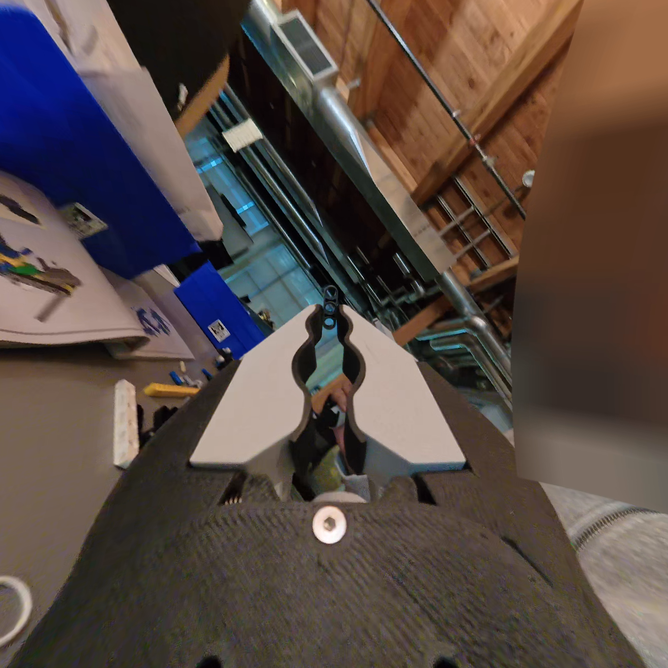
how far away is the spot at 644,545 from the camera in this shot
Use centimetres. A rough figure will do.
16 cm
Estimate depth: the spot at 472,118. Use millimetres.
2198 mm
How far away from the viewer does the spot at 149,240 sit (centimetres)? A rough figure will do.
32 cm
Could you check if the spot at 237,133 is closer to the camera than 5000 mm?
yes
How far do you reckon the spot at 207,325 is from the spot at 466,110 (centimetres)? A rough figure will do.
315 cm
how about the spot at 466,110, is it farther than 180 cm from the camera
yes
